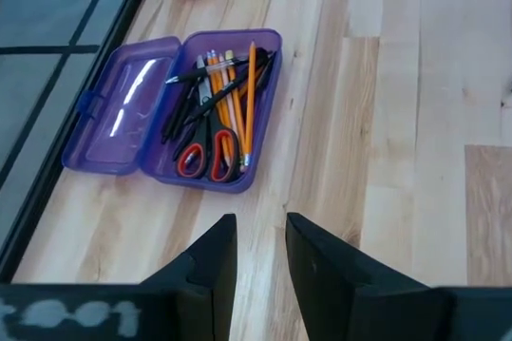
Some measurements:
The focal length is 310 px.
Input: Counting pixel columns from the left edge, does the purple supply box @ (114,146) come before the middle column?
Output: Yes
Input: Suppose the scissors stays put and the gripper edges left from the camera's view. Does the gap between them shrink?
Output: Yes
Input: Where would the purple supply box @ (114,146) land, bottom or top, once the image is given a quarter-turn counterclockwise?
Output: Bottom
